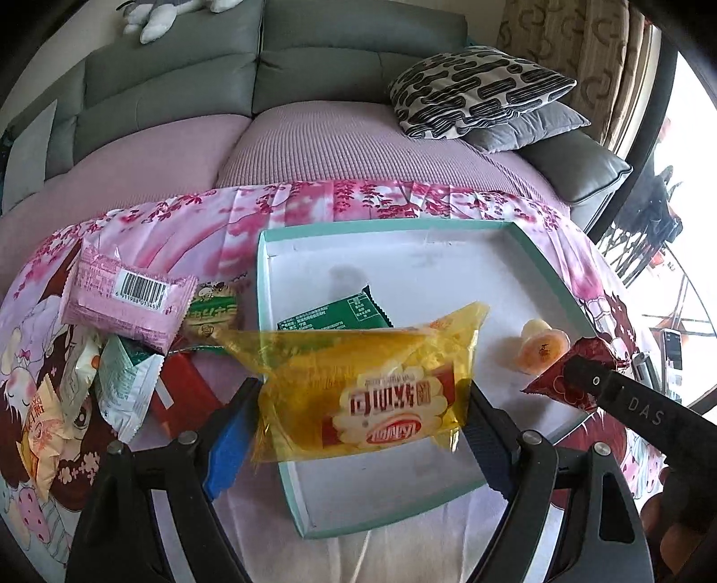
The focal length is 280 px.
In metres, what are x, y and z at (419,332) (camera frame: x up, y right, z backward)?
(-0.009, 0.024, -0.103)

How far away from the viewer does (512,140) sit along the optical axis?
48.1cm

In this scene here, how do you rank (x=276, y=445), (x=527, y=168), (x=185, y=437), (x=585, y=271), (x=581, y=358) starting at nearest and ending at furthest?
(x=185, y=437), (x=276, y=445), (x=581, y=358), (x=585, y=271), (x=527, y=168)

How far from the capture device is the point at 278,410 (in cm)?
9.3

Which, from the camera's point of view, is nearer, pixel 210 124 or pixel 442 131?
pixel 442 131

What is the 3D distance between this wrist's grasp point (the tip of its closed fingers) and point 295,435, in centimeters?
4.5

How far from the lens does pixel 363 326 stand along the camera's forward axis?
0.185 m

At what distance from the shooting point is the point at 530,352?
0.624 ft

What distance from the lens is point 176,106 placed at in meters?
0.558

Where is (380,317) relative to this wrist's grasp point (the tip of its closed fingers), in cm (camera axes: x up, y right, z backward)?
(2.9, 1.6, -6.0)

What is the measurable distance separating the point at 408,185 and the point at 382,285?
20.8 centimetres

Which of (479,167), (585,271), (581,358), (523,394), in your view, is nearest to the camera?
(581,358)

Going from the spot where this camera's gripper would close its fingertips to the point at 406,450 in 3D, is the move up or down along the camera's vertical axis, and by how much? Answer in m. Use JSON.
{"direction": "down", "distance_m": 0.059}

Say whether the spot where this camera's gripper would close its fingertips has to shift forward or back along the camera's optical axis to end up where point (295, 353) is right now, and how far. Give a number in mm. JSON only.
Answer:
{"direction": "back", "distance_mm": 33}

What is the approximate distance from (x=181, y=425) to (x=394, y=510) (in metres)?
0.143

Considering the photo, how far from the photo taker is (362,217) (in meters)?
0.300

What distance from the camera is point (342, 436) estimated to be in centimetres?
9.2

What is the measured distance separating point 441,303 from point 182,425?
0.735 feet

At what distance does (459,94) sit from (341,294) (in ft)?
1.687

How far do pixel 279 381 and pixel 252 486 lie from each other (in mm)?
105

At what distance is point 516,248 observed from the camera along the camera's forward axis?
0.294 m

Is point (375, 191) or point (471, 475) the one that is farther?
point (375, 191)

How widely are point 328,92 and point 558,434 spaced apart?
3.185 feet

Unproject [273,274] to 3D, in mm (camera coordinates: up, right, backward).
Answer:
(31, -74, -236)

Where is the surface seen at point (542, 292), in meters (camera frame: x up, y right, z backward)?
(0.018, 0.209, -0.259)

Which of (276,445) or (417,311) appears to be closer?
(276,445)

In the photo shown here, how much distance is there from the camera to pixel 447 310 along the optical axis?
0.767ft
